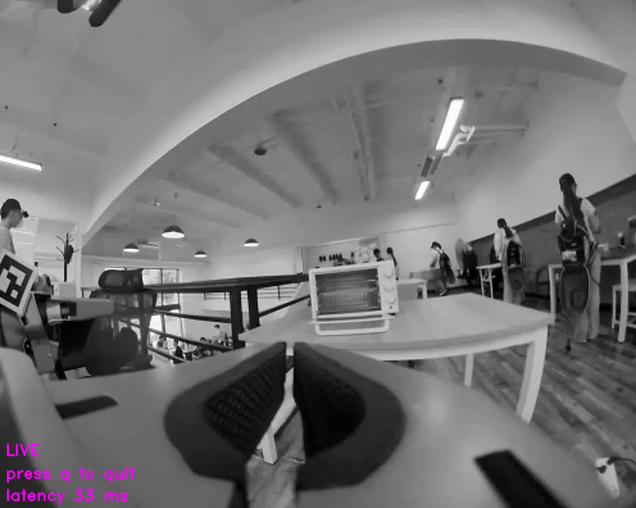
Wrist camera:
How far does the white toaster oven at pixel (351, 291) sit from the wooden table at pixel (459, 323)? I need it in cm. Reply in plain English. The estimated distance from the white toaster oven at pixel (351, 291) to the wooden table at pixel (459, 323) is 50 centimeters.
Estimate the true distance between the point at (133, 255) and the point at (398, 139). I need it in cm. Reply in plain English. distance from the point at (133, 255) to the point at (398, 139) is roughly 834 centimeters
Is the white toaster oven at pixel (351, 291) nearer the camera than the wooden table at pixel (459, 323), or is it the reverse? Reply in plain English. Comparing the white toaster oven at pixel (351, 291) and the wooden table at pixel (459, 323), the smaller distance from the camera belongs to the wooden table.
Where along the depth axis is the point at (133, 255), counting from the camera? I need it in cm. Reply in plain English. In this image, the depth of the point at (133, 255) is roughly 477 centimeters.
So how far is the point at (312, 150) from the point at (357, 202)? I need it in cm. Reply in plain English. The actual distance between the point at (312, 150) and the point at (357, 202) is close to 292 centimeters.
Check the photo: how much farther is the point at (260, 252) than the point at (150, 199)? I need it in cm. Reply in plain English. Relative to the camera, the point at (260, 252) is deeper than the point at (150, 199) by 248 centimeters.
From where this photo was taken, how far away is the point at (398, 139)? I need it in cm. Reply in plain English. The point at (398, 139) appears at a camera distance of 363 centimeters.
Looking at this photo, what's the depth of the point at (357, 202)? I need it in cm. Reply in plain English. Relative to the camera, the point at (357, 202) sits at a depth of 641 centimeters.
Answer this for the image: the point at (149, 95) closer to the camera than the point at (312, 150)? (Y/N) Y
